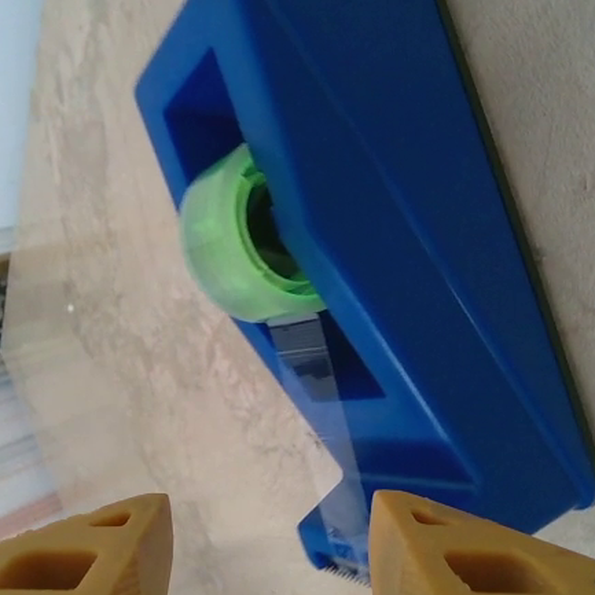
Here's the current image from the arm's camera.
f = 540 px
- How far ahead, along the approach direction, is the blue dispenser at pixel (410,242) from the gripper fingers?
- 4.6 centimetres
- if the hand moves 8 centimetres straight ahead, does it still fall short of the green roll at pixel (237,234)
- nope
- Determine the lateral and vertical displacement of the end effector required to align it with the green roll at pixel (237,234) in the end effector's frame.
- 0.8 centimetres to the left, 3.7 centimetres up
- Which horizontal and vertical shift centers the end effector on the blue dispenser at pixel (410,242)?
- 3.0 centimetres to the right, 3.4 centimetres up
